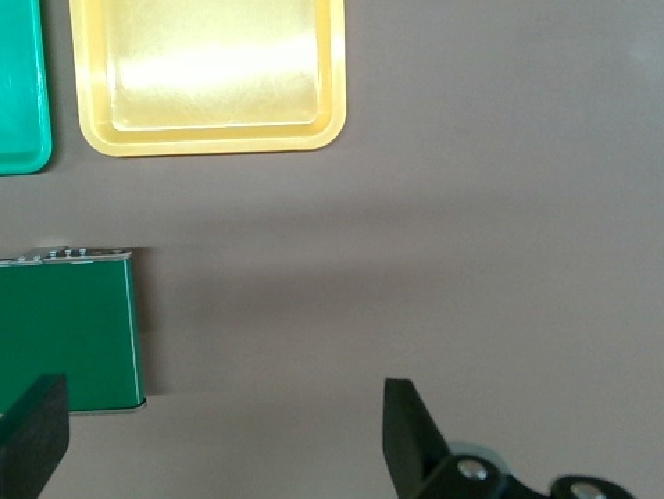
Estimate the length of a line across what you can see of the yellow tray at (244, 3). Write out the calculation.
Physical span ≈ 26.2 cm
Endpoints: (72, 8), (342, 1)
Span in the image = √((342 - 72)² + (8 - 1)²) = 270 px
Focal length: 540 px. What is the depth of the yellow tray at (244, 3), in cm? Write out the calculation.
Distance from the camera = focal length × physical span / span in the image = 540 × 26.2 / 270 = 52.4 cm
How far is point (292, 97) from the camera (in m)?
0.554
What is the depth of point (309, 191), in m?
0.566
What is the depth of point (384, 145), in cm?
55.9
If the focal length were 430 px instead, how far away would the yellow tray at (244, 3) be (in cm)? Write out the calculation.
Distance from the camera = focal length × physical span / span in the image = 430 × 26.2 / 270 = 41.7 cm
